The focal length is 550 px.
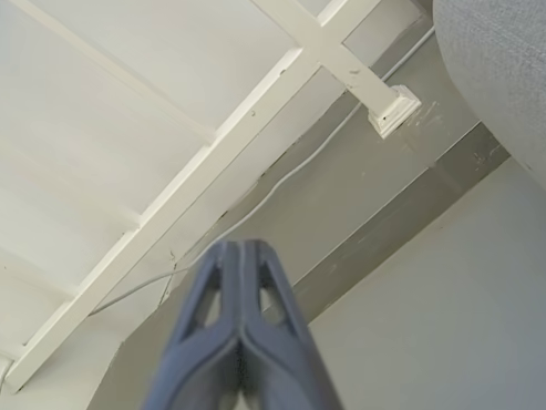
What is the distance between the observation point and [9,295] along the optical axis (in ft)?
3.24

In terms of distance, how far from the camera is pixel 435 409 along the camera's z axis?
596mm

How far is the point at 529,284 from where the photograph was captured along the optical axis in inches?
23.29

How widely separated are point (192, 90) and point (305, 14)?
0.34 meters

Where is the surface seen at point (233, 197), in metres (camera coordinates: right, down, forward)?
(-0.080, -0.013, 1.097)

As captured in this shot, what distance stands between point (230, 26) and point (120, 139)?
0.971 ft

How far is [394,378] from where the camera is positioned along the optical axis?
2.152 feet

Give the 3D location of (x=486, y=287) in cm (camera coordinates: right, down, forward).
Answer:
(23.9, 9.3, 62.9)

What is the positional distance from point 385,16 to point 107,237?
0.68 m

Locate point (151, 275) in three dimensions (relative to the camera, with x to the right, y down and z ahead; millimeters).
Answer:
(-252, 147, 1104)

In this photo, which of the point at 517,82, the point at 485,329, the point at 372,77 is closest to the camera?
the point at 517,82

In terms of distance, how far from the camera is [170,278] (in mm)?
1105

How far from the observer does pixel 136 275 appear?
1.09 meters

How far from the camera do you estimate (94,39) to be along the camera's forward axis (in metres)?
0.91

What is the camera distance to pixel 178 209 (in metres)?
0.83

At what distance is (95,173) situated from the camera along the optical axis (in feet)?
3.42

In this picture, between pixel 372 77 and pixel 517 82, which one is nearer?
pixel 517 82

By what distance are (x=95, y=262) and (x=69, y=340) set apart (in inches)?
6.58

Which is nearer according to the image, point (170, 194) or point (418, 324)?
point (418, 324)

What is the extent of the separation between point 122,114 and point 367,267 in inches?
20.84

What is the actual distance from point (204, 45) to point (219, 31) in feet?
0.12

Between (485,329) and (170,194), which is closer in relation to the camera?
(485,329)

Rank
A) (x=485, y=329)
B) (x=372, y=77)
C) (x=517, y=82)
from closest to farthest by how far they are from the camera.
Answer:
(x=517, y=82)
(x=485, y=329)
(x=372, y=77)
